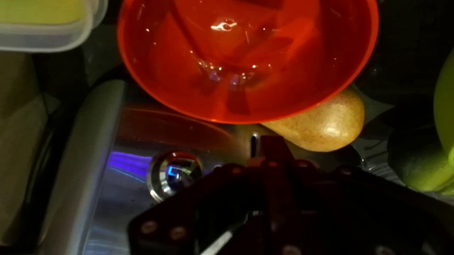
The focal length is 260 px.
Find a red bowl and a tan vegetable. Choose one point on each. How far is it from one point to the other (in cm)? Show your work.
Red bowl: at (240, 61), depth ≈ 19.8 cm
Tan vegetable: at (322, 129), depth ≈ 19.9 cm
Offset across the image ≈ 8.1 cm
Depth offset = 19.9 − 19.8 = 0.1 cm
Total distance = √(offset across the image² + depth offset²) = √(8.1² + 0.1²) = 8.1 cm
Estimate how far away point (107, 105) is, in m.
0.18
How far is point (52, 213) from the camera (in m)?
0.18
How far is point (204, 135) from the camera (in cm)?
20.1
